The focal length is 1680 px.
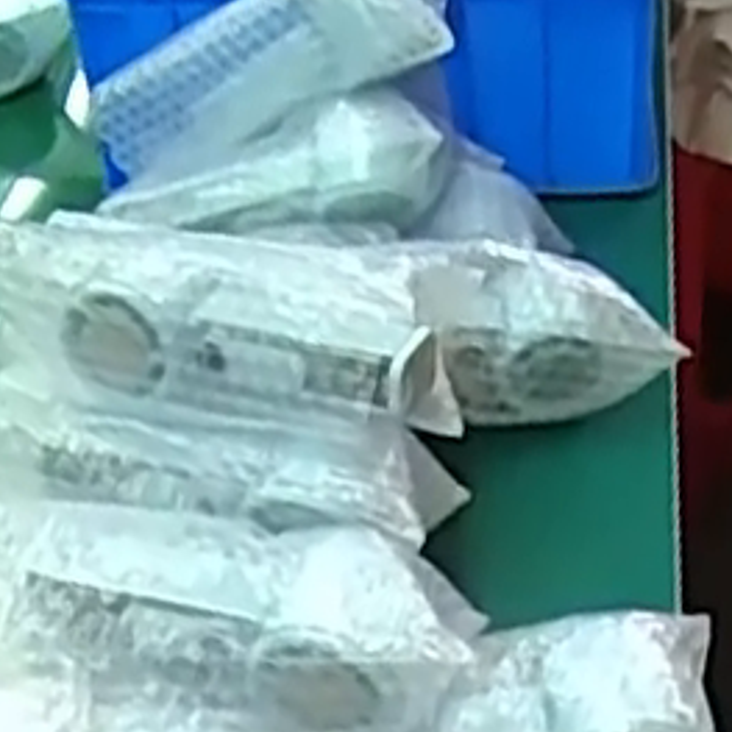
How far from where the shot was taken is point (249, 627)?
0.623m

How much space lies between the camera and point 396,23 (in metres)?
0.817

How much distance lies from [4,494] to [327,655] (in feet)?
0.516

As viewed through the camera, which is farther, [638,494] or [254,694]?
[638,494]

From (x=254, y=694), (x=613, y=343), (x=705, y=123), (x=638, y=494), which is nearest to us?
(x=254, y=694)

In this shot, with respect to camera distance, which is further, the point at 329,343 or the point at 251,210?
the point at 251,210

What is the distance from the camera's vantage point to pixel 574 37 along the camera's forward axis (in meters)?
0.912

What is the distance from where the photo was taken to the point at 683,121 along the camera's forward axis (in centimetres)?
144.5

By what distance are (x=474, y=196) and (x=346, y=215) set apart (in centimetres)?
7.4

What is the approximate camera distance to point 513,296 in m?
0.797

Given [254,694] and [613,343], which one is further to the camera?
[613,343]

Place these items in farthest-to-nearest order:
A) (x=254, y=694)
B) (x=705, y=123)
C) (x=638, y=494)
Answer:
1. (x=705, y=123)
2. (x=638, y=494)
3. (x=254, y=694)

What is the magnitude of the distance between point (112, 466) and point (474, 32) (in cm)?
36.1

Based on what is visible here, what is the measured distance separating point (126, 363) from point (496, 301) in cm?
19.0

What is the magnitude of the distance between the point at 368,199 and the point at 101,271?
20.0 centimetres

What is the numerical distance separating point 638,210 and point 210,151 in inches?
9.75

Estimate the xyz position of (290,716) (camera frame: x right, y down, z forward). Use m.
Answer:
(-0.027, 0.125, 0.622)

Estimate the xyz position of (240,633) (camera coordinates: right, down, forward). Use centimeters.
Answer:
(-4.5, 9.6, 62.4)

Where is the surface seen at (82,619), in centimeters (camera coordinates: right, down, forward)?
(-10.4, 9.2, 63.4)

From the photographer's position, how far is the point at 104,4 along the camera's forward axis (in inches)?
36.55

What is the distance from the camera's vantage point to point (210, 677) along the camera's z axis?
0.625 metres

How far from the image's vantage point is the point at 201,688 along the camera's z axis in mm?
625

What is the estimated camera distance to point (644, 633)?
64.1 centimetres
